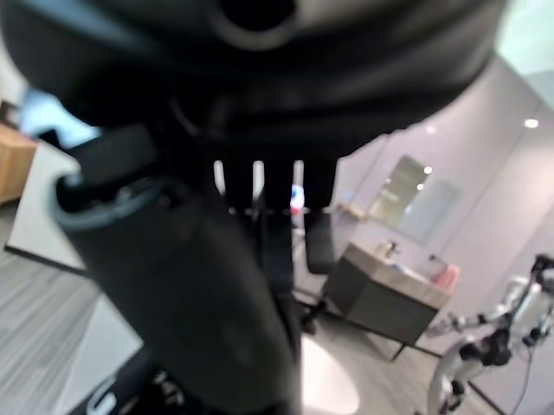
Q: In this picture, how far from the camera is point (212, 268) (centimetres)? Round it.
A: Around 6 centimetres.
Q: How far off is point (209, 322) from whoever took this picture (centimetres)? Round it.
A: Point (209, 322) sits about 7 centimetres away.
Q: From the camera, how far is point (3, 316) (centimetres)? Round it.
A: Maybe 95 centimetres.
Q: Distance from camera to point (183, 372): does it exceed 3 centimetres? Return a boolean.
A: true
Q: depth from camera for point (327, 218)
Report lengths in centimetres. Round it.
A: About 12 centimetres.
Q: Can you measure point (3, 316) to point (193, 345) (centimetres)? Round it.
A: About 137 centimetres, straight-line.
